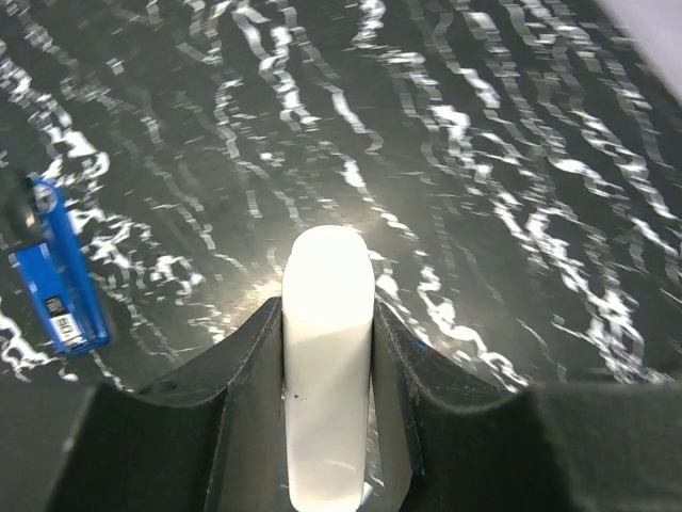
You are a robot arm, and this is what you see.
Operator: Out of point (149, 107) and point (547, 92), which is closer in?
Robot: point (149, 107)
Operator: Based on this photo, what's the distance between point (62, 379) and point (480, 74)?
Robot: 49.5 cm
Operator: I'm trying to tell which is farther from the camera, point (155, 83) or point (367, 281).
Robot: point (155, 83)
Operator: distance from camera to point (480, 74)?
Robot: 44.8 cm
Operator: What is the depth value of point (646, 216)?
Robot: 45.0 cm
